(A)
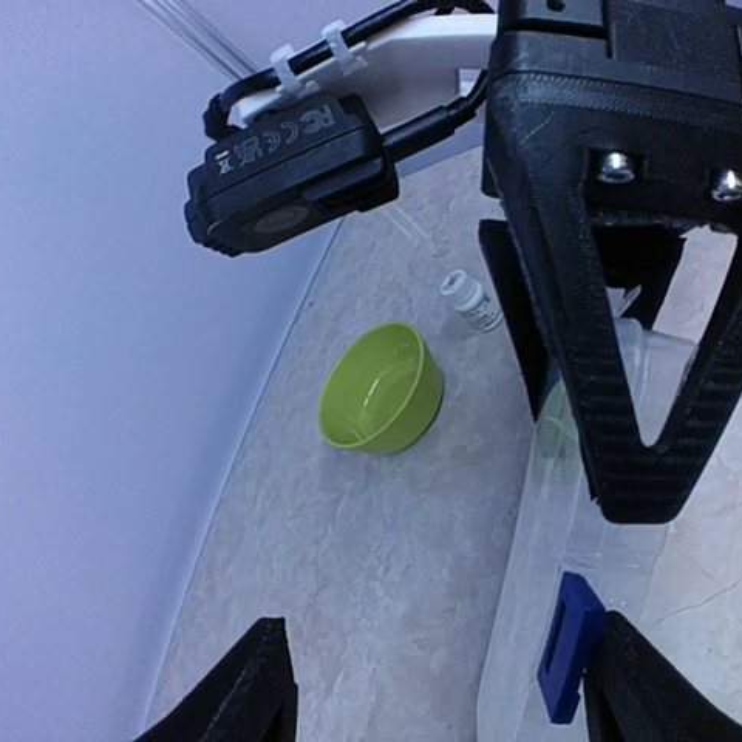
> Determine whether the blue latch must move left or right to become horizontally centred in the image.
left
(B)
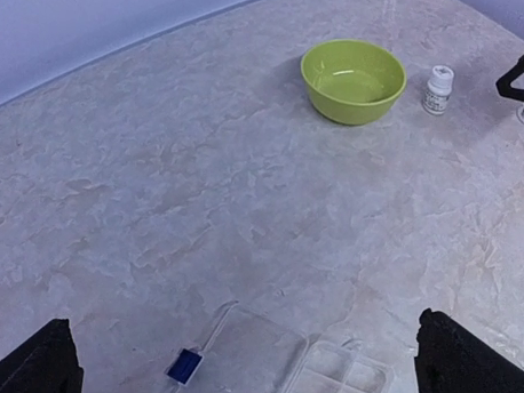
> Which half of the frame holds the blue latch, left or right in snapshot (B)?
left
